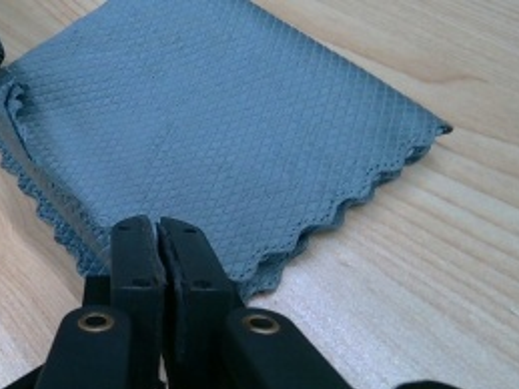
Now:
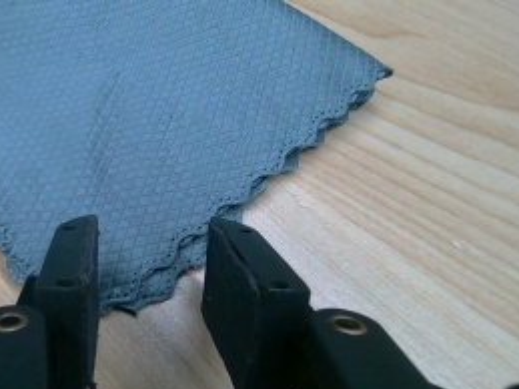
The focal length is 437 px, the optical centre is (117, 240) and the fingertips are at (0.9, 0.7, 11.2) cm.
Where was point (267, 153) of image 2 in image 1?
[317, 203]
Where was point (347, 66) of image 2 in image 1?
[404, 120]
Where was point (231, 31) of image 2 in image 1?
[284, 81]
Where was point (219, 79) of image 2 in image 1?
[271, 129]
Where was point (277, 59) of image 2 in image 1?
[331, 110]
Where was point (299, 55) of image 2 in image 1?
[354, 107]
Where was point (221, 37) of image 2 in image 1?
[273, 87]
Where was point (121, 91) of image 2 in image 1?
[173, 141]
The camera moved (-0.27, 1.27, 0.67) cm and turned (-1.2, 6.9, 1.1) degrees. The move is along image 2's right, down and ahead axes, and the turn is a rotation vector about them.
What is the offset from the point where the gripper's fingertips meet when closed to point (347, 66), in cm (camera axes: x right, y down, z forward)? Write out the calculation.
Match in image 1: (404, 120)
Lens distortion: small
Corrected for the turn = (404, 120) rotated by (1.2, -6.9, -1.1) degrees = (333, 114)
Shift in y = 114 − 66 = 48 px
Pixels from centre = 114 − 240 = -126 px
Depth = (focal length × move down − pixels from centre × move ahead) / shift = (437 × 1.27 − (-126) × 0.67) / 48 = (554.99 − (-84.42)) / 48 = 639.41 / 48 = 13.3 cm
Right of the camera = (x − centre x) × depth / focal length = (347 − 117) × 13.3 / 437 = 7.0 cm
Down from the camera = (y − centre y) × depth / focal length = (66 − 240) × 13.3 / 437 = -5.3 cm
From the fingertips = (right, down, depth) − fingertips = (7.0, -5.3, 13.3) − (0.9, 0.7, 11.2) = (6.1, -6.0, 2.1) cm
If I closed now, would that point be between the fingertips? no
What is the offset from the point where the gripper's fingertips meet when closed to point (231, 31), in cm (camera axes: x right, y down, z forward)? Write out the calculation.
Match in image 1: (284, 81)
Lens distortion: small
Corrected for the turn = (284, 81) rotated by (1.2, -6.9, -1.1) degrees = (224, 74)
Shift in y = 74 − 31 = 43 px
Pixels from centre = 74 − 240 = -166 px
Depth = (focal length × move down − pixels from centre × move ahead) / shift = (437 × 1.27 − (-166) × 0.67) / 43 = (554.99 − (-111.22)) / 43 = 666.21 / 43 = 15.5 cm
Right of the camera = (x − centre x) × depth / focal length = (231 − 117) × 15.5 / 437 = 4.0 cm
Down from the camera = (y − centre y) × depth / focal length = (31 − 240) × 15.5 / 437 = -7.4 cm
From the fingertips = (right, down, depth) − fingertips = (4.0, -7.4, 15.5) − (0.9, 0.7, 11.2) = (3.1, -8.1, 4.3) cm
If I closed now, would that point be between the fingertips? no
